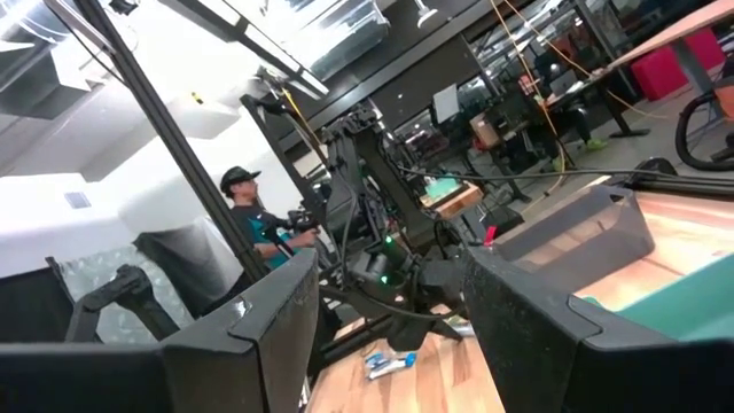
### How far into the scene is point (176, 33), counting from the camera? (Unit: feet)
8.6

### Estimate, in the real 3D scene, the distance from point (176, 33) to point (631, 38). (Unit: feet)
15.9

### Estimate the distance between the camera and point (616, 238). (Unit: feet)
1.6

### How far is point (31, 326) from where the picture was taken? (Unit: feet)
7.0

### From the camera's point of view, which is nearer: point (47, 188) or point (631, 38)?
point (47, 188)

